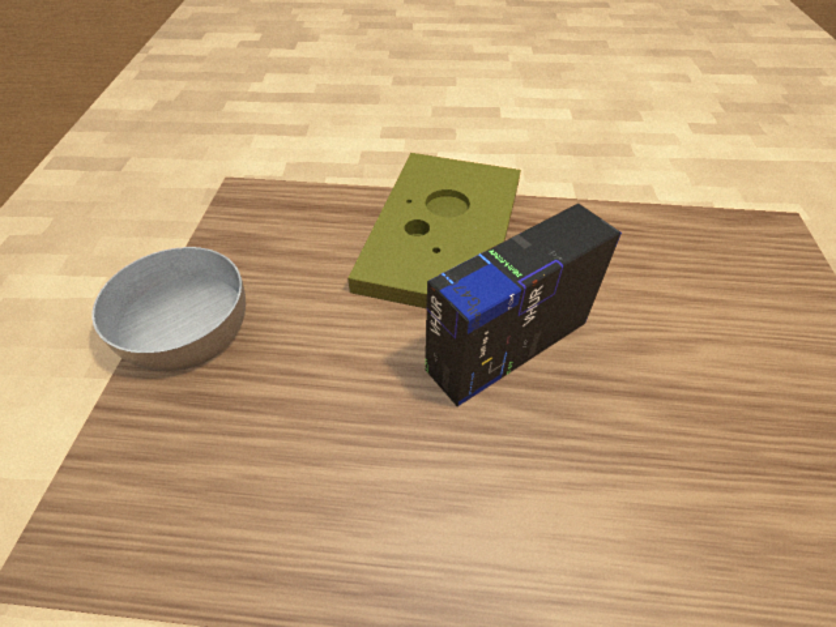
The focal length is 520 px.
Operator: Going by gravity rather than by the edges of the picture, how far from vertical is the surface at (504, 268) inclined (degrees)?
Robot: ~90°
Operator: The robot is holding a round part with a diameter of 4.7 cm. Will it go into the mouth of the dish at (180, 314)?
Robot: yes
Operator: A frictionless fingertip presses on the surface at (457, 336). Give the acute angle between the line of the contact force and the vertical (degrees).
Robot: ~90°
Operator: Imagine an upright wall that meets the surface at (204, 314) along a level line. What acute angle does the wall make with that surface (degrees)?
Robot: ~90°
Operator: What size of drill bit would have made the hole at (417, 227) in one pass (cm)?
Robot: ~1.7 cm
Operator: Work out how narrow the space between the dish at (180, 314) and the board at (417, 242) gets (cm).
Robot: ~5.8 cm
